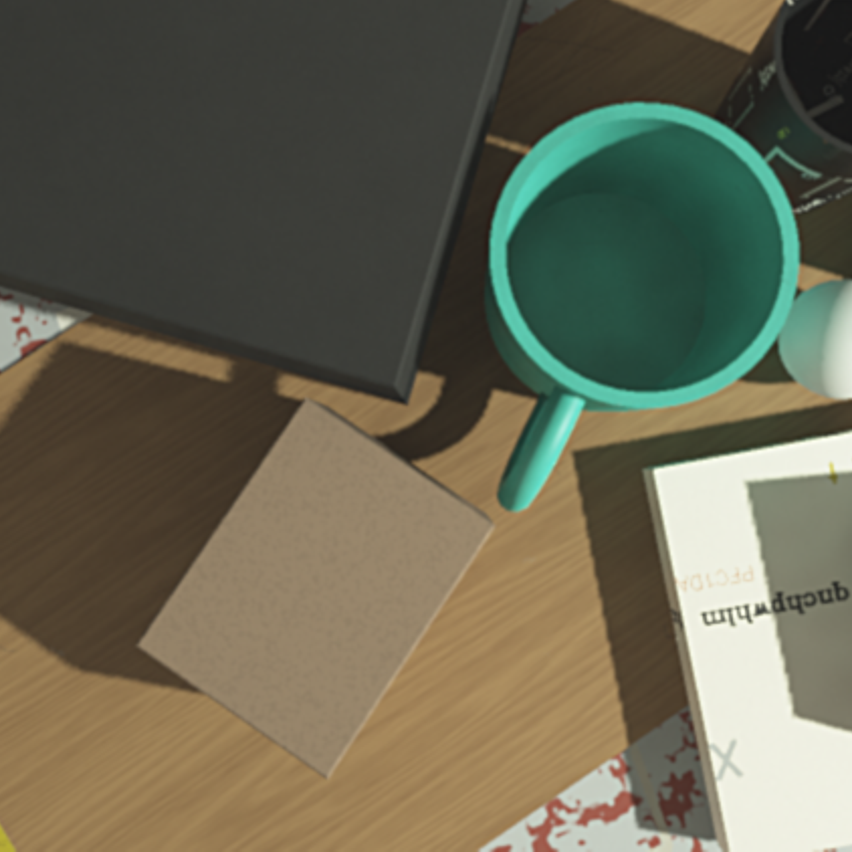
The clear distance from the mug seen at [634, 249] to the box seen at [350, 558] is 0.5 centimetres.
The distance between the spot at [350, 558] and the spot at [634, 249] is 15.1 centimetres.
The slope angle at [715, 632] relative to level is 0°.
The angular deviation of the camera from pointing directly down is 2°.
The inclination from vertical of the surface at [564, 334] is 90°.
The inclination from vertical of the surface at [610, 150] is 1°.
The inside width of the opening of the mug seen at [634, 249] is 7.7 centimetres.
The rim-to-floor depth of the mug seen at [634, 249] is 7.7 centimetres.
